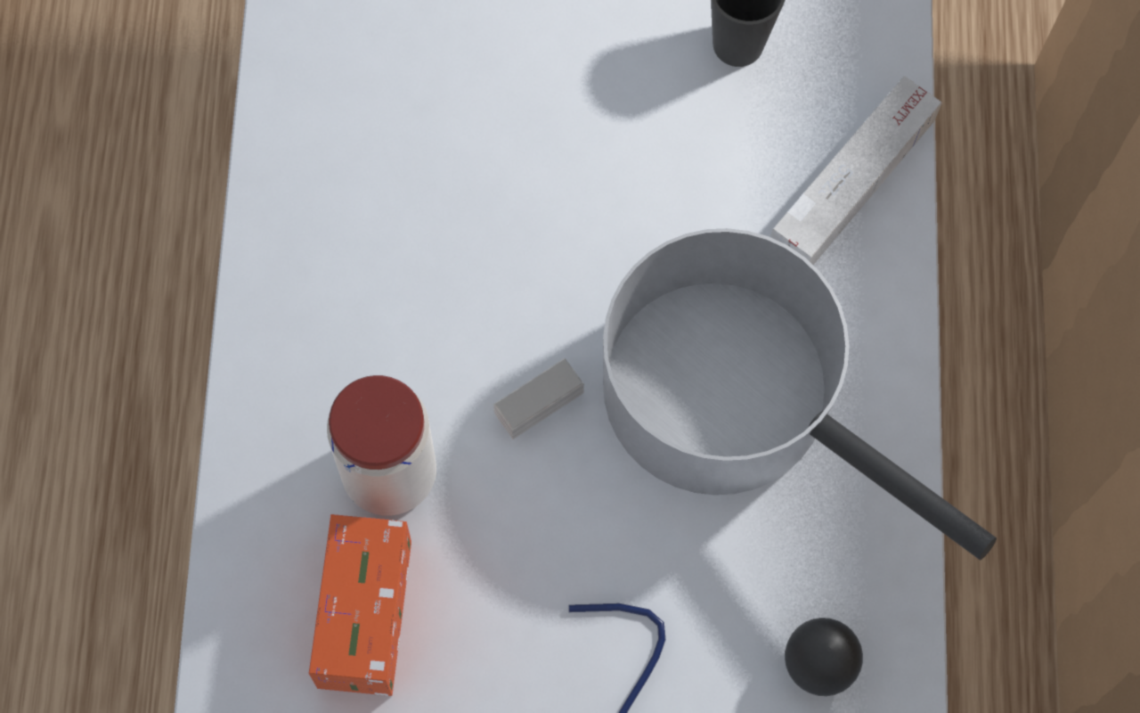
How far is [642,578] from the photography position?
174.4cm

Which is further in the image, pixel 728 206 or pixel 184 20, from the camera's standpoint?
pixel 184 20

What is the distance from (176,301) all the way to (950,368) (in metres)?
0.98

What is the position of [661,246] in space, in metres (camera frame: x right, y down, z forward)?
(0.075, -0.091, 1.719)

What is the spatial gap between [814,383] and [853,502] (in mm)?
109

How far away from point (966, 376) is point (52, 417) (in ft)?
3.73

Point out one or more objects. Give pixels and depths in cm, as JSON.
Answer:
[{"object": "box", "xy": [858, 170], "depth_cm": 182.5}, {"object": "block", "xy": [539, 398], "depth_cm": 176.5}]

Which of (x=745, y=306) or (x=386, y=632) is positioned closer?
(x=386, y=632)

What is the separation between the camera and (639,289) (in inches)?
69.50

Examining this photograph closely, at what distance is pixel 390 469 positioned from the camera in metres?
1.64

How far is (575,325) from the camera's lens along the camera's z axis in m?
1.82

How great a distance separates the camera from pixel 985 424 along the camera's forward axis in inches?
101.70

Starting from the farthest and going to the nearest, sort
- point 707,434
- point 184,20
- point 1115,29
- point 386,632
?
point 184,20
point 1115,29
point 707,434
point 386,632

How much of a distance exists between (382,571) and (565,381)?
0.23 meters

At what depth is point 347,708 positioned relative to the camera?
1.71 meters

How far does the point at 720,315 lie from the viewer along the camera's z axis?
1.82 m

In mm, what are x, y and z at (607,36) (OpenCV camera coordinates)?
(35, -294, 1910)

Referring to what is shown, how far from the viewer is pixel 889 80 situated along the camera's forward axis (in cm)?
189.9
